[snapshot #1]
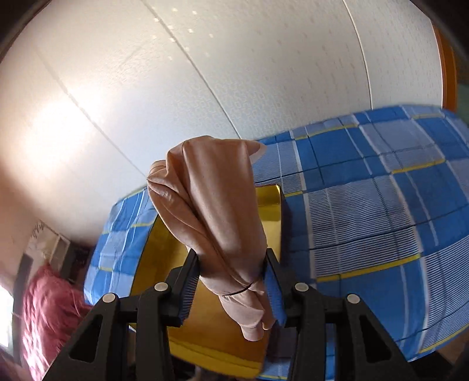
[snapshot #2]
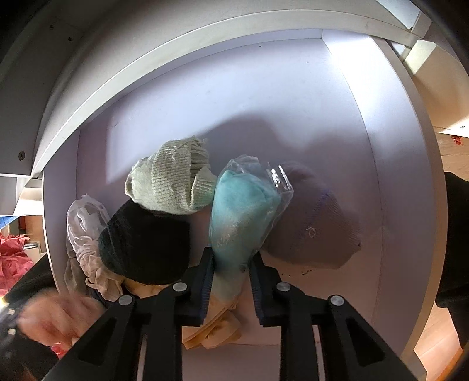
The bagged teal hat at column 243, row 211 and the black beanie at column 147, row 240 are 3.7 in apart.
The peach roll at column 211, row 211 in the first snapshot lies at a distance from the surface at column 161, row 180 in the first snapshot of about 1.5 in.
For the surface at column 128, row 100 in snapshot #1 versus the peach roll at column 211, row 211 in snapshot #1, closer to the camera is the peach roll at column 211, row 211 in snapshot #1.
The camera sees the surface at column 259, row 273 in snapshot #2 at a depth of 3.6 in.
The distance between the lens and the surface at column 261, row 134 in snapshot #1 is 19.2 in.
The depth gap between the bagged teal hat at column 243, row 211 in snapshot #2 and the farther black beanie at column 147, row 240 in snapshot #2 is 1.8 in.
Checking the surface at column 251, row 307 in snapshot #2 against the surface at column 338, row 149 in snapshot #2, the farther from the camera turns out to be the surface at column 251, row 307 in snapshot #2.
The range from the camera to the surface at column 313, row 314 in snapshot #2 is 2.5 in.
